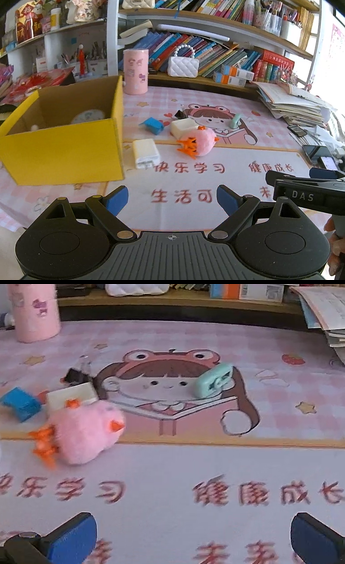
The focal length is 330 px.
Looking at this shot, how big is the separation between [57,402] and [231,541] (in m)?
0.229

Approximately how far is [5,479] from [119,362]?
250mm

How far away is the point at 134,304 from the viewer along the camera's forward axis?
0.655m

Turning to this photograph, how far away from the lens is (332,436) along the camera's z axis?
0.345 m

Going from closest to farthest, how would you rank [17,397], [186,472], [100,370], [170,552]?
1. [170,552]
2. [186,472]
3. [17,397]
4. [100,370]

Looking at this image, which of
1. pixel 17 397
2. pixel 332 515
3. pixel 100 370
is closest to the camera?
pixel 332 515

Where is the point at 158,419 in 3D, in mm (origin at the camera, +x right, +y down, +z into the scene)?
(-16, -5, 370)

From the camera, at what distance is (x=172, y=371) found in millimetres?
460

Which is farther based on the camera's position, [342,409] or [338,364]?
[338,364]

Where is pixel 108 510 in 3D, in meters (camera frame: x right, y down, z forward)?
(-0.054, 0.071, 0.269)

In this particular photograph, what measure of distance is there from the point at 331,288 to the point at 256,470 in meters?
0.410

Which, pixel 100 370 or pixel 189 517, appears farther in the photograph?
pixel 100 370

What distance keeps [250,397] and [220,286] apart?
314mm

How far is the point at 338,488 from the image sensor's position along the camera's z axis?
0.284m

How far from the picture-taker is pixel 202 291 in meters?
0.663

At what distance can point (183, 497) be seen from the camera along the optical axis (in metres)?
0.280

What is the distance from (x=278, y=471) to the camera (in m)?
0.304

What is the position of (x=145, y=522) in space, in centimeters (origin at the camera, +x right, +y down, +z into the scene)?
(-2.2, 7.8, 25.9)

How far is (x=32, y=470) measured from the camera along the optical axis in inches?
11.98

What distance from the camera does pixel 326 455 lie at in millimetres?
320

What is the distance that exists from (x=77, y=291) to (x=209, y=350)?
340 millimetres

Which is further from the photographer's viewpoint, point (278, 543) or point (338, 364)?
point (338, 364)

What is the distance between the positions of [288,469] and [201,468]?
84mm
